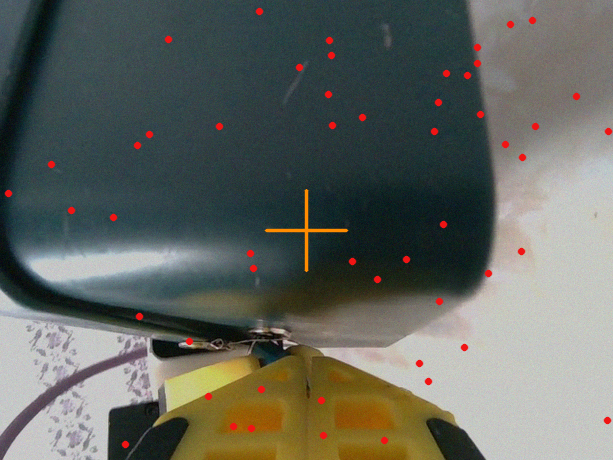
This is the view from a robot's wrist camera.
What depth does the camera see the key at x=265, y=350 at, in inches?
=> roughly 4.3 inches
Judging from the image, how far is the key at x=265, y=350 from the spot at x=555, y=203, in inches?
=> roughly 4.5 inches
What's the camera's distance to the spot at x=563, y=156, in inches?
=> roughly 5.1 inches
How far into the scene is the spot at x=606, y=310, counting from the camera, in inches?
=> roughly 5.0 inches
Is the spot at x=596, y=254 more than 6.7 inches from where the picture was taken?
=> no
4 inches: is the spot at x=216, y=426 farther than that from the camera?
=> no
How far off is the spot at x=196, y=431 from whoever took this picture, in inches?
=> roughly 2.4 inches
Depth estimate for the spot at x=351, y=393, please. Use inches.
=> roughly 2.8 inches
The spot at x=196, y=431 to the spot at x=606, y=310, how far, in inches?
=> roughly 5.4 inches
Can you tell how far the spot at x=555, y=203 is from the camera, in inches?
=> roughly 5.4 inches
